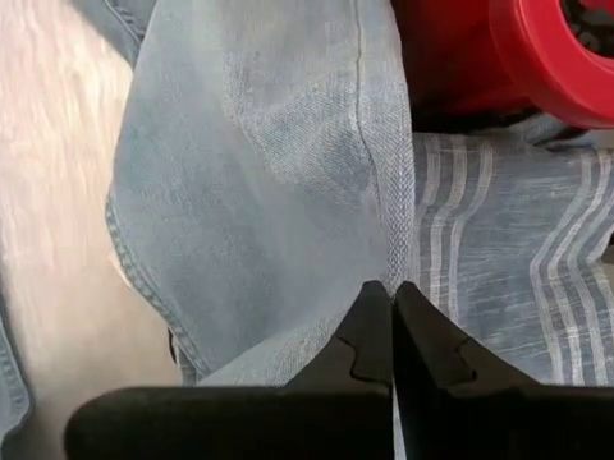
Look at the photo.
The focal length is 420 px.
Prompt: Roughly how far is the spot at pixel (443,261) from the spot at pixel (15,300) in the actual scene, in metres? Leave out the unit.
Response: 0.311

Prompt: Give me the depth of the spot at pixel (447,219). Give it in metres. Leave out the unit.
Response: 0.256

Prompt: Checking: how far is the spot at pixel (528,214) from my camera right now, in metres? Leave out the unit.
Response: 0.262

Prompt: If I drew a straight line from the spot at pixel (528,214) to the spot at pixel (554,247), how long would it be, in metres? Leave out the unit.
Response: 0.047

